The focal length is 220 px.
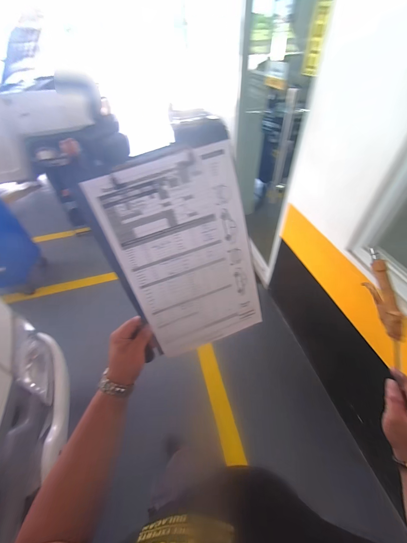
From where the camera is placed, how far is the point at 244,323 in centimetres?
46.5

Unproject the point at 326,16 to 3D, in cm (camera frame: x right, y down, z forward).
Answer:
(47.4, -97.9, 86.0)

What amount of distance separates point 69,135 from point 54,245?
107.7 cm

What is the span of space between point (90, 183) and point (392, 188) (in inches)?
36.05

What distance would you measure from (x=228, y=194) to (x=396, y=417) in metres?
0.460

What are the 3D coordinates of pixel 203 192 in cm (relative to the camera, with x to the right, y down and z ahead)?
(0.0, -11.9, 33.8)

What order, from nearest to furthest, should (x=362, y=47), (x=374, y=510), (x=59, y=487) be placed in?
1. (x=59, y=487)
2. (x=362, y=47)
3. (x=374, y=510)

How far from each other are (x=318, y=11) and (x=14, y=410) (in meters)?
1.856

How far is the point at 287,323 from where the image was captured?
5.562 feet

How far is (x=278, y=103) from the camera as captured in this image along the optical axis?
6.002ft

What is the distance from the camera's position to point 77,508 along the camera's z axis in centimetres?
34.1

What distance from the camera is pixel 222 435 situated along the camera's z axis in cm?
129.0

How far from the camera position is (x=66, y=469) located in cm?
33.9

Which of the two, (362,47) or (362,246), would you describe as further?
(362,246)

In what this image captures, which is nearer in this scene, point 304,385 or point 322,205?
point 322,205

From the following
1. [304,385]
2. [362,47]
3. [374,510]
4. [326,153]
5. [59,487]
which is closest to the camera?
[59,487]

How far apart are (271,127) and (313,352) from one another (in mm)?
1474

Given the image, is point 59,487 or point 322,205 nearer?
point 59,487

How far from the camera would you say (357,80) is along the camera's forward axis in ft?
2.338

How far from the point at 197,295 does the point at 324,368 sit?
4.206 ft

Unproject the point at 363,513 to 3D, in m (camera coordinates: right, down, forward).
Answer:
(0.744, 1.124, 1.038)

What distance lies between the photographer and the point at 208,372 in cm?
143.7

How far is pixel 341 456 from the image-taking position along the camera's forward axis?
4.010ft
